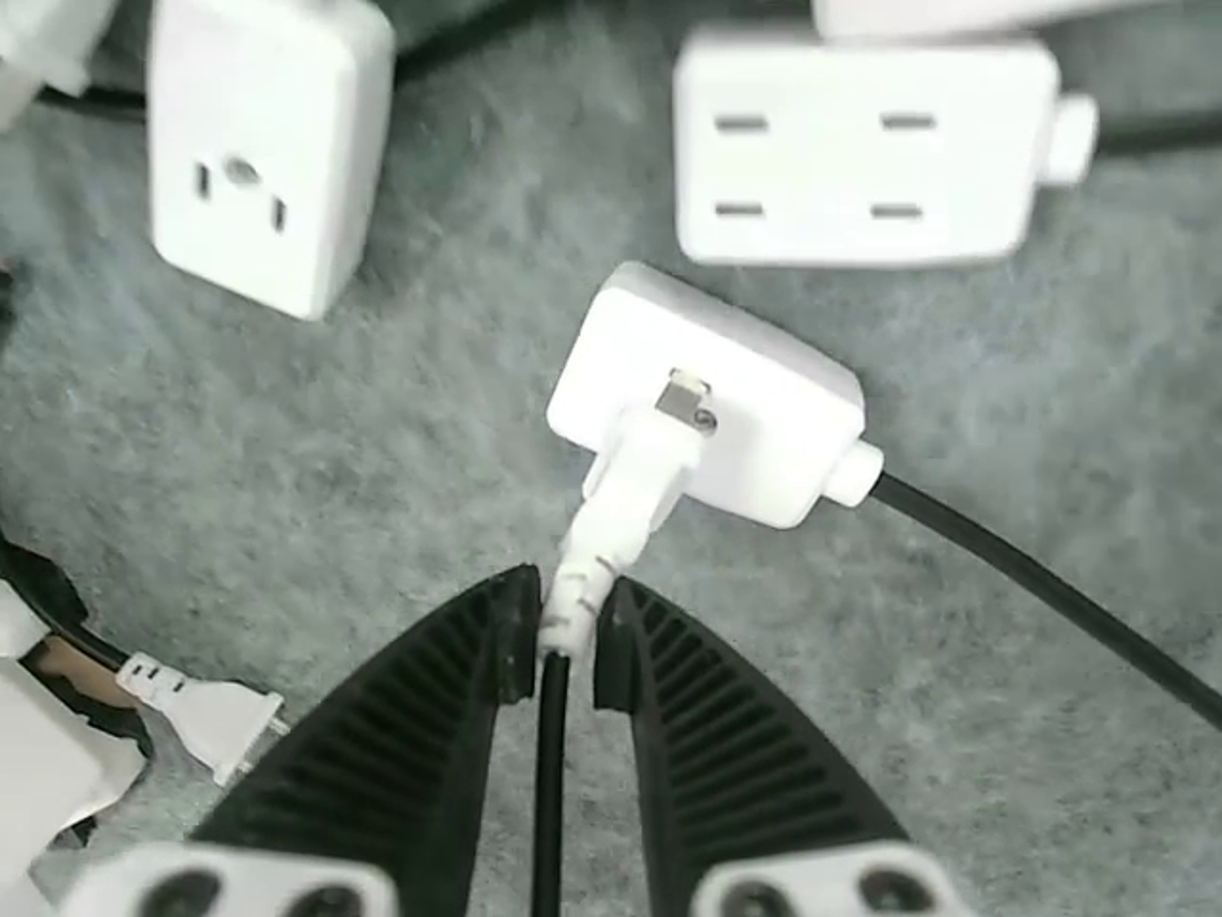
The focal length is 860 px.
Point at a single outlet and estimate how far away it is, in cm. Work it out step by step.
Location: (266, 151)
Endpoints: (147, 160), (380, 160)
Apparent size = 380 - 147 = 233 px
Physical size ≈ 3.7 cm
Depth = focal length × physical size / apparent size = 860 × 3.7 / 233 = 13.7 cm
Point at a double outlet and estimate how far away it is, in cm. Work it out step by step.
Location: (869, 144)
Endpoints: (675, 144), (1095, 151)
Apparent size = √((1095 - 675)² + (151 - 144)²) = 420 px
Physical size ≈ 6.3 cm
Depth = focal length × physical size / apparent size = 860 × 6.3 / 420 = 12.9 cm
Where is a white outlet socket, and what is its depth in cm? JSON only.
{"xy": [716, 409], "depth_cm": 15.3}
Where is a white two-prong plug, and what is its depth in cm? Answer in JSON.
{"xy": [621, 507], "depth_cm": 13.3}
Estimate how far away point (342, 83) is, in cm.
12.8
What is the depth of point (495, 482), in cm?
18.8
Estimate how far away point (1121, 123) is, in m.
0.137
